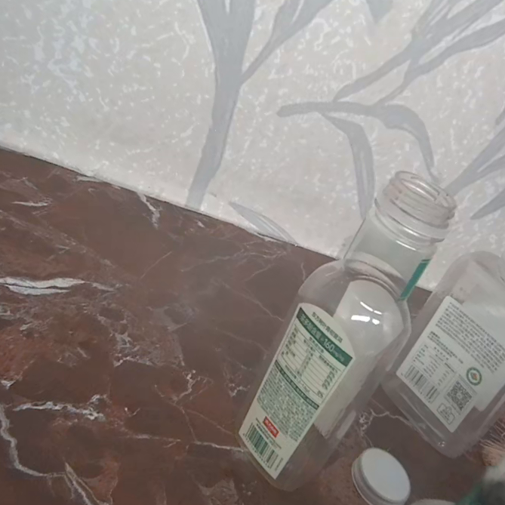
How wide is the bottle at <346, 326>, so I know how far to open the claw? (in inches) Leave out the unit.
2.4
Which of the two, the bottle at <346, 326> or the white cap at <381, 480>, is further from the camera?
white cap
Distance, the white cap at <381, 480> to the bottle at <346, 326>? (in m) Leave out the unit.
0.146
